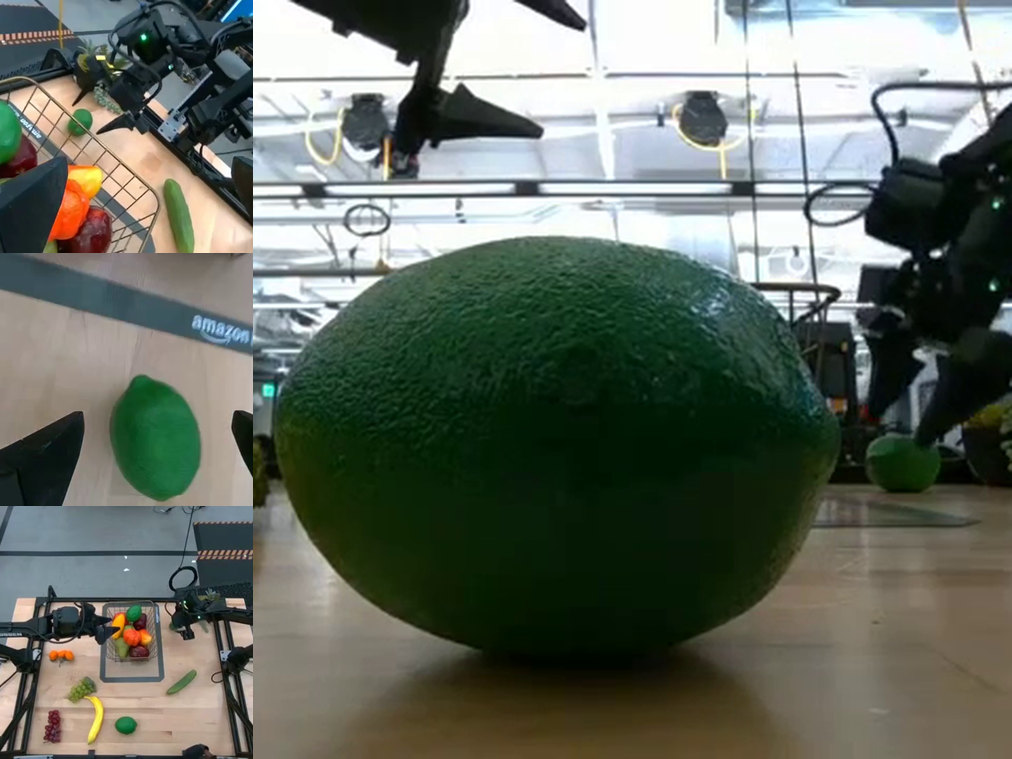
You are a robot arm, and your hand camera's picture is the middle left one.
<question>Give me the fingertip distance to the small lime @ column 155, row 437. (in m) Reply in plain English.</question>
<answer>The distance separating the small lime @ column 155, row 437 from the fingertips is 0.009 meters.</answer>
